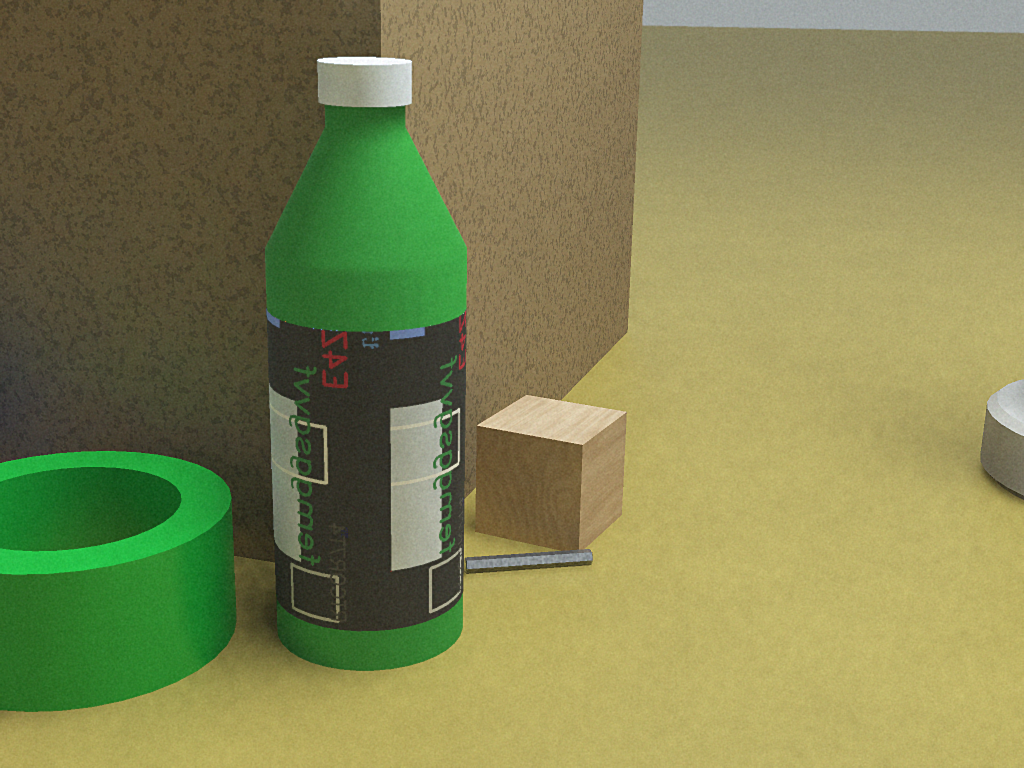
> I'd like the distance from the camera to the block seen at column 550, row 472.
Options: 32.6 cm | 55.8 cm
55.8 cm
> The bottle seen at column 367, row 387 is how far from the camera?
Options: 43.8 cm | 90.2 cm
43.8 cm
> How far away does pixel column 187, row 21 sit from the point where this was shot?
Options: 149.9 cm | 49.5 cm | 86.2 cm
49.5 cm
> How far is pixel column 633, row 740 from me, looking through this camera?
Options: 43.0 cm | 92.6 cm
43.0 cm
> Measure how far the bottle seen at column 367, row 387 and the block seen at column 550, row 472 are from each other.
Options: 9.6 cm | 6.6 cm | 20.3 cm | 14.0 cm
14.0 cm
